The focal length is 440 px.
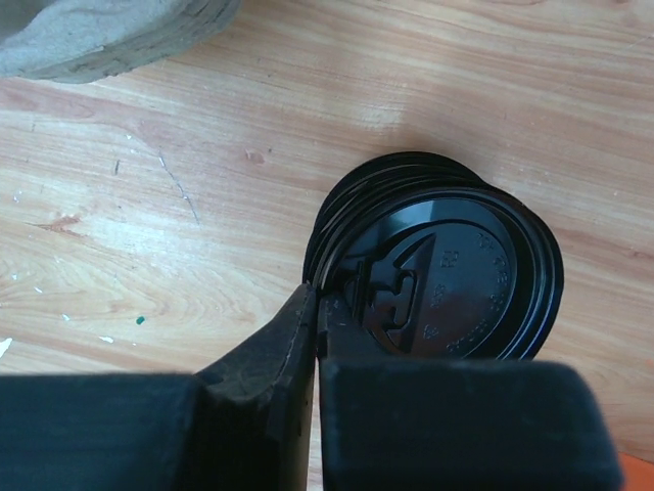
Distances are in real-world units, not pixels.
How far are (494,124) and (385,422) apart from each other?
0.209 metres

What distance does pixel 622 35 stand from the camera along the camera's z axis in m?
0.196

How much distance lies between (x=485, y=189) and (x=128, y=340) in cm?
21.8

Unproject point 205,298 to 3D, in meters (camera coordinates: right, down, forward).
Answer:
(-0.068, 0.030, 0.248)

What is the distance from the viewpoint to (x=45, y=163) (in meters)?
0.226

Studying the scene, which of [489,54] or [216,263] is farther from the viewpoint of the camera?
[216,263]

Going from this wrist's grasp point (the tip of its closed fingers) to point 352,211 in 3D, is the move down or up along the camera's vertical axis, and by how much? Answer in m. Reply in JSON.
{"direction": "up", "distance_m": 0.029}

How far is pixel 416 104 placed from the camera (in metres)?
0.210

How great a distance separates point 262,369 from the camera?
79 mm

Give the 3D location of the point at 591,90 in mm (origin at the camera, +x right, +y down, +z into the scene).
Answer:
(126, -74, 205)

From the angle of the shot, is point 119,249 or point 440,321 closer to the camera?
point 440,321

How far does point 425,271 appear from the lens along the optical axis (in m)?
0.154

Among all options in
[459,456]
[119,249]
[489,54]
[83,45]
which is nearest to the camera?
[459,456]

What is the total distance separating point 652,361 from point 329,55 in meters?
0.251

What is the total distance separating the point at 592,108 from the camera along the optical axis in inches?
8.17

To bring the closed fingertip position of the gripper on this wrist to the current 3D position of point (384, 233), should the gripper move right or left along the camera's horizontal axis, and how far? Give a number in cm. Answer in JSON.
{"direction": "right", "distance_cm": 2.2}

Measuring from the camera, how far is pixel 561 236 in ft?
0.751

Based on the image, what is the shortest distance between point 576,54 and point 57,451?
0.240 meters

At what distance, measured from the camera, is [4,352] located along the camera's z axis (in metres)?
0.265

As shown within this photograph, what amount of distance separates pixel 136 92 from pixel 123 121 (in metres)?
0.016

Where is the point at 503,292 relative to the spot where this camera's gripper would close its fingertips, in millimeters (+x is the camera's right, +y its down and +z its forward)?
(67, 0, 9)

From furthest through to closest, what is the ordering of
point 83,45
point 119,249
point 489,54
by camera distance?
point 119,249, point 489,54, point 83,45

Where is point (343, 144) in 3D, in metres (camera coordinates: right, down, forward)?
(0.009, -0.050, 0.217)

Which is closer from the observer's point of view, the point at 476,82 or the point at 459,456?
the point at 459,456

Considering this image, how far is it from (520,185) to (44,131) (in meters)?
0.242

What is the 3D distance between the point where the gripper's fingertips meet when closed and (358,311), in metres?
0.017

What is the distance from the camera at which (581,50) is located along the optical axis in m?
0.199
